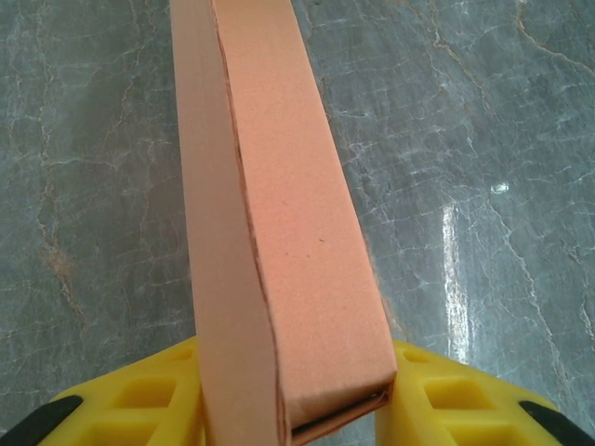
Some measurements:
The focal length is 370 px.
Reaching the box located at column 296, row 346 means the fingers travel 0 inches left, 1 inch up and 1 inch back.
